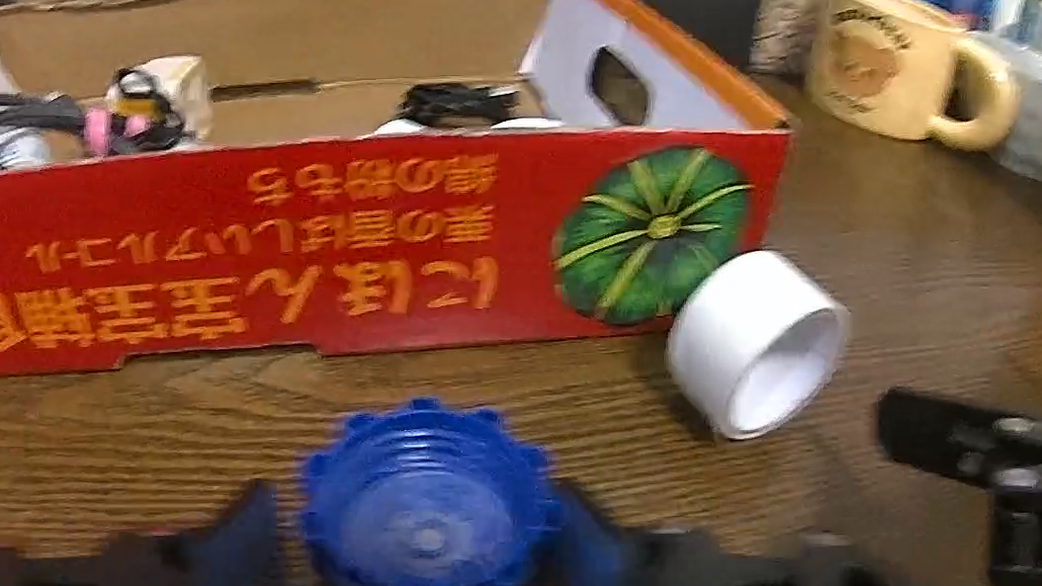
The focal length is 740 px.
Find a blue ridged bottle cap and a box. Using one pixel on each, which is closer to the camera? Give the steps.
Blue ridged bottle cap: pixel (427, 523), depth ≈ 14.5 cm
Box: pixel (301, 229), depth ≈ 18.1 cm
Depths: 14.5 < 18.1
Closer: blue ridged bottle cap
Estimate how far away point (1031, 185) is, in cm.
33.2
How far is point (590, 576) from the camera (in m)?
0.11
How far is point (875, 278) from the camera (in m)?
0.25
